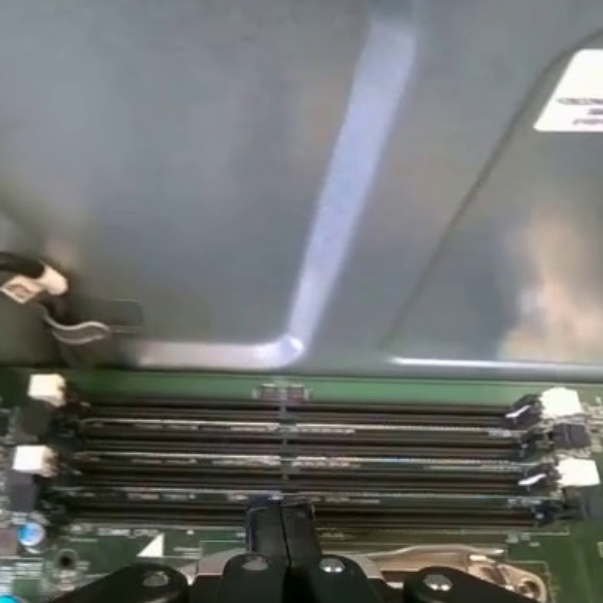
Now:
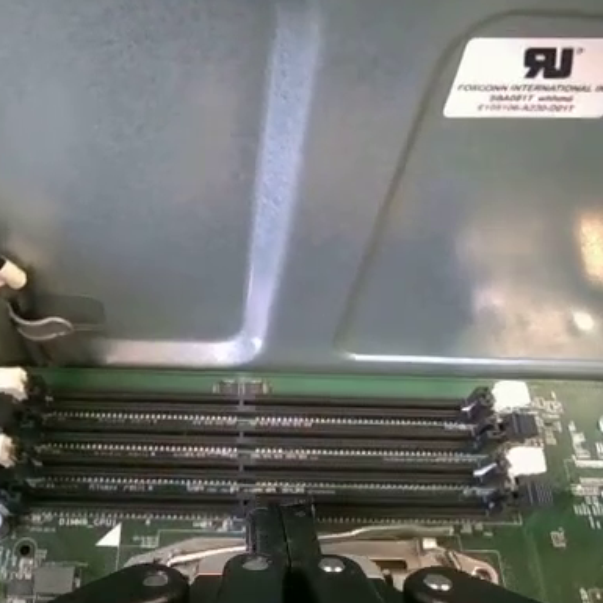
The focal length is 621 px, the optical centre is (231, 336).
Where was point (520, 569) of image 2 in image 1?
[568, 580]
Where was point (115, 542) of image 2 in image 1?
[157, 553]
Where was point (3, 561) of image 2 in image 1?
[44, 573]
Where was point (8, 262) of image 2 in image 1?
[48, 268]
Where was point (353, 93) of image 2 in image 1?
[442, 104]
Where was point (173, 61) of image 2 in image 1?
[249, 68]
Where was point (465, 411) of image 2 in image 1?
[511, 417]
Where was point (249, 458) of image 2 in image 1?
[291, 466]
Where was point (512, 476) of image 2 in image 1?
[561, 486]
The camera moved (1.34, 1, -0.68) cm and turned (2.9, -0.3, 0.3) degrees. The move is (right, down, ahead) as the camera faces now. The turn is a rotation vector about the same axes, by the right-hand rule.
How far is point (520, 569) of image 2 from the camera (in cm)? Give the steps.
Match in image 1: (568, 580)
Lens distortion: small
Corrected for the turn = (568, 580) rotated by (-2.9, 0.3, -0.3) degrees = (581, 616)
Shift in x = 581 − 520 = 61 px
Pixels from centre = 581 − 231 = 350 px
Depth = (focal length × move right − pixels from centre × move ahead) ÷ shift = (621 × 1.34 − 350 × (-0.68)) ÷ 61 = (832.14 − (-238)) ÷ 61 = 1070.14 ÷ 61 = 17.5 cm
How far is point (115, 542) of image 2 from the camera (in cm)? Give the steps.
Match in image 1: (157, 553)
Lens distortion: small
Corrected for the turn = (157, 553) rotated by (-2.9, 0.3, -0.3) degrees = (160, 589)
Shift in y = 589 − 542 = 47 px
Pixels from centre = 589 − 336 = 253 px
Depth = (focal length × move down − pixels from centre × move ahead) ÷ shift = (621 × 1 − 253 × (-0.68)) ÷ 47 = (621 − (-172.04)) ÷ 47 = 793.04 ÷ 47 = 16.9 cm
